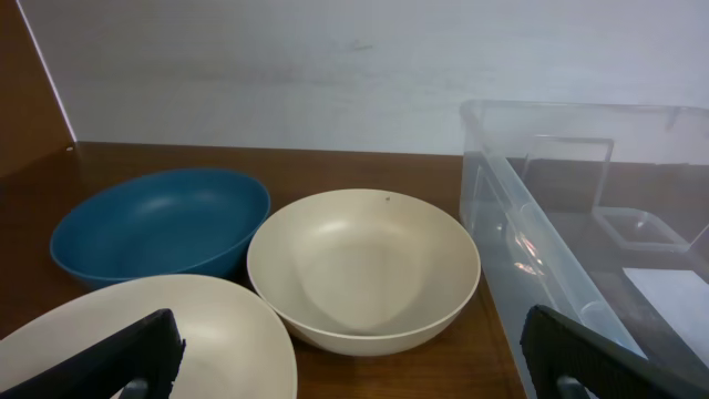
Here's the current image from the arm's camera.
Check whether the blue plate @ <171, 223> sits less than 20cm away from the jaw tips.
Answer: nope
What forward advance puts the fingertips level with the white bowl @ <362, 261>, in cm? Just the number.
Answer: 23.5
